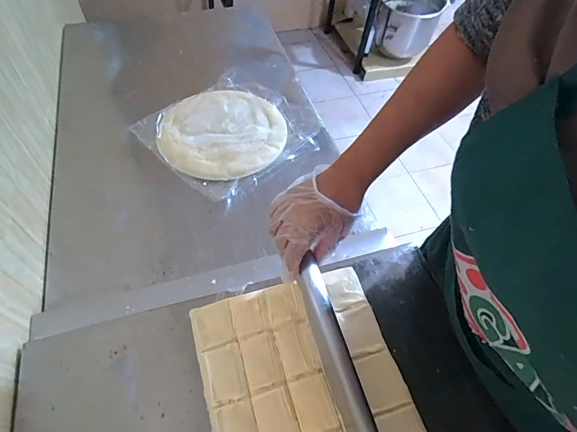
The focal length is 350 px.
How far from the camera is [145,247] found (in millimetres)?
634

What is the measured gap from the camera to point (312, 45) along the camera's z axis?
7.555 ft

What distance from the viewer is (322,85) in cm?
211.7

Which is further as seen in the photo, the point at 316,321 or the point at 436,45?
the point at 316,321

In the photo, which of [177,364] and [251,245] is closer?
[177,364]

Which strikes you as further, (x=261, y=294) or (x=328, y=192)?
(x=261, y=294)

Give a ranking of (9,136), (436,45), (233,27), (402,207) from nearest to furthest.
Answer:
(436,45) < (9,136) < (233,27) < (402,207)

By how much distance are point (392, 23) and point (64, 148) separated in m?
1.882

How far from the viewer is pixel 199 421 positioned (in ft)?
1.450

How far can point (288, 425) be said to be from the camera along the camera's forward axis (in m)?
0.436

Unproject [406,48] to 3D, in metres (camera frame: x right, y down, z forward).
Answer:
(0.688, -0.987, 2.084)

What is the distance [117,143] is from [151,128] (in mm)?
232

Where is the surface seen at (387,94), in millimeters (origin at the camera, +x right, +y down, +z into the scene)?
(588, -728, 2123)

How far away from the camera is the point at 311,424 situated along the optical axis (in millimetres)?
439

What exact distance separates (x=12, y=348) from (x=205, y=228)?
0.324 m

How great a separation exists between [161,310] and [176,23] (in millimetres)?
914

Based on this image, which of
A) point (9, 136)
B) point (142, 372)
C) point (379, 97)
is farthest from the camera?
point (379, 97)

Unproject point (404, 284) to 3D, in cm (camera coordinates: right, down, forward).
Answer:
(17.7, 10.5, 56.4)

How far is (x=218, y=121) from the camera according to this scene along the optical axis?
0.777 metres

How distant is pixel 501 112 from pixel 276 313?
1.203 feet

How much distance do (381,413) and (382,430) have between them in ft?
0.057

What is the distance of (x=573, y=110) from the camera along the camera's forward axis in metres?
0.191

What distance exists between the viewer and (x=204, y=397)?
44.3 centimetres
